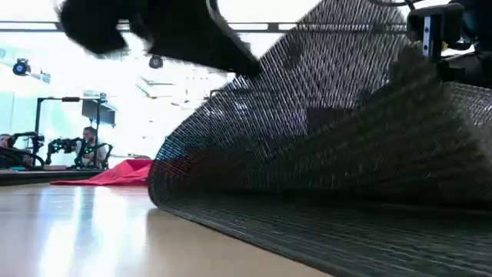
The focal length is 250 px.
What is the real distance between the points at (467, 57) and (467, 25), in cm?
5.5
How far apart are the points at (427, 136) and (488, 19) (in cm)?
15.5
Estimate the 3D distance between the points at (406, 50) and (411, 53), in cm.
0.9
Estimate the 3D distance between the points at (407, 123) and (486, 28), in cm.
14.1
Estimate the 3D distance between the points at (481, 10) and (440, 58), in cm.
8.3
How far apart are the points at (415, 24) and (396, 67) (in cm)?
7.6
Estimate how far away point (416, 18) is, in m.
0.312
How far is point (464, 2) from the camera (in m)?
0.323
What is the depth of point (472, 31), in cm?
32.3
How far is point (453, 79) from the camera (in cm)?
29.7
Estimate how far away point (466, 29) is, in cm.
33.0
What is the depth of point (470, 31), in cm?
32.5
